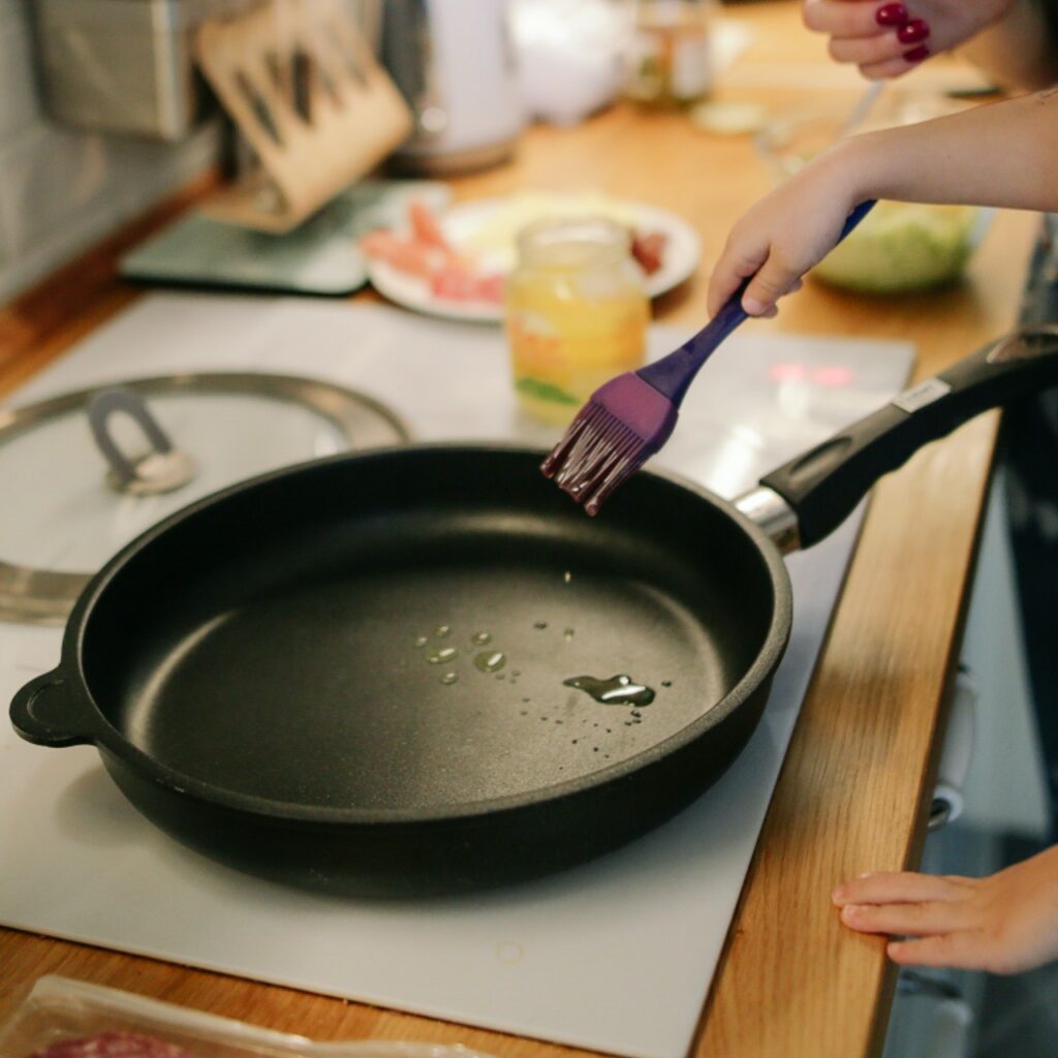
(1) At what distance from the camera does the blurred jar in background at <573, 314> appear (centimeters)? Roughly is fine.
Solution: 119 cm
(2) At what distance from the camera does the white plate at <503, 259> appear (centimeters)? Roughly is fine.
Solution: 145 cm
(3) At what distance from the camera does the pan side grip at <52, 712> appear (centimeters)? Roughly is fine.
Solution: 88 cm
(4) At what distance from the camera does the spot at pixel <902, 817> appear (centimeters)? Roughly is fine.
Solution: 90 cm
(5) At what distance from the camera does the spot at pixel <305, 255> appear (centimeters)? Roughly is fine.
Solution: 149 cm
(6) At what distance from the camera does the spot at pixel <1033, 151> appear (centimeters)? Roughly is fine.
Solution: 92 cm
